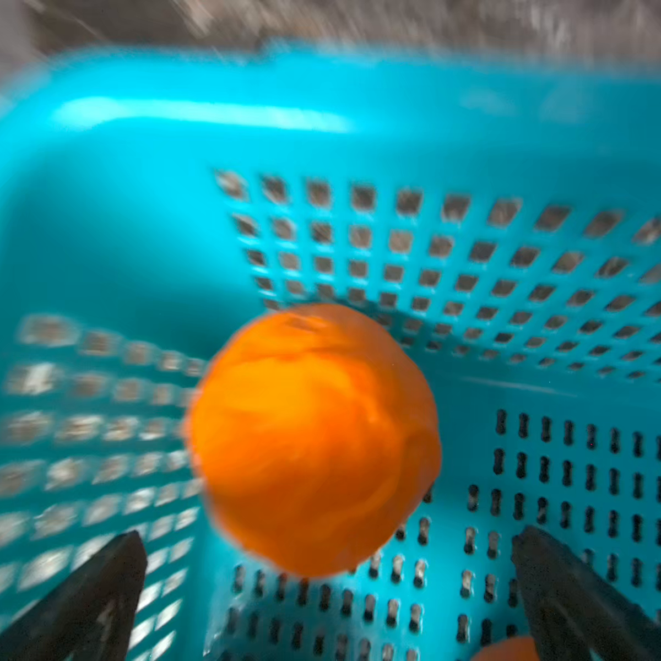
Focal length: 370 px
> To end up at the teal basket located at x=639, y=315, should the orange located at x=313, y=428 be nudged left or right?
right
> As seen in the frame, should the teal basket located at x=639, y=315 be carried up or down to reach the orange located at x=313, y=428?
down
> Picture the gripper moving 8.6 centimetres forward the way it points: would its fingertips end up short of the teal basket located at x=639, y=315? (yes/no)
no
